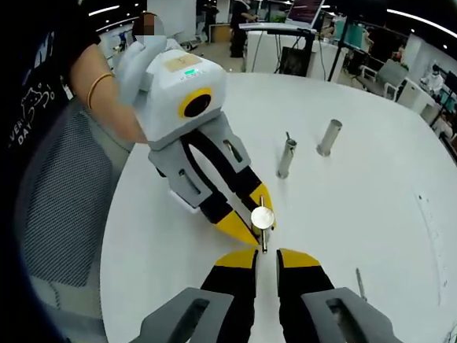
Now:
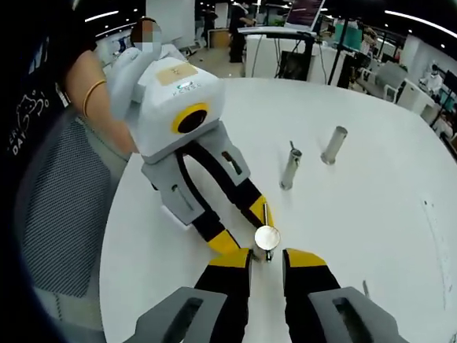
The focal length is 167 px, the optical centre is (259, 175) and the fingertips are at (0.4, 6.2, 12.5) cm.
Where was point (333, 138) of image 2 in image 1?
[329, 131]
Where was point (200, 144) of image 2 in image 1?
[203, 132]
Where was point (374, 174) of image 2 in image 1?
[369, 167]
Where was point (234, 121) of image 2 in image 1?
[234, 115]
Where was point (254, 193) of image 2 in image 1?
[254, 181]
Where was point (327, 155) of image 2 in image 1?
[322, 147]
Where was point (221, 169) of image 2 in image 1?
[222, 157]
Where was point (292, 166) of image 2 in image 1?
[288, 155]
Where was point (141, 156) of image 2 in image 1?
[146, 144]
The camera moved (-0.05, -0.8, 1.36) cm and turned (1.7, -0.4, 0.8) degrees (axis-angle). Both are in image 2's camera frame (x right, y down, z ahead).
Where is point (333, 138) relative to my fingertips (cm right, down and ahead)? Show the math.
In image 1: (329, 131)
Lens distortion: small
Without the rotation = (329, 131) rotated by (-1.7, 0.4, -0.8) degrees = (329, 135)
Shift in x = 329 - 333 = -4 px, too small to triangulate
Estimated depth ≈ 22.7 cm
Right of the camera ≈ 11.2 cm
Down from the camera ≈ -5.5 cm
From the fingertips = (right, down, depth) - fingertips = (11.2, -5.5, 22.7) - (0.4, 6.2, 12.5) = (10.8, -11.7, 10.2) cm
Between the fingers? no
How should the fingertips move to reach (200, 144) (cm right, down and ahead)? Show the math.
In image 1: (203, 132)
Lens distortion: small
Without the rotation = (203, 132) rotated by (-1.7, 0.4, -0.8) degrees = (204, 138)
Shift in y = 138 - 144 = -6 px, too small to triangulate
Estimated depth ≈ 14.0 cm
Right of the camera ≈ -5.2 cm
Down from the camera ≈ -2.8 cm
From the fingertips = (right, down, depth) - fingertips = (-5.2, -2.8, 14.0) - (0.4, 6.2, 12.5) = (-5.6, -9.0, 1.5) cm
Between the fingers? no
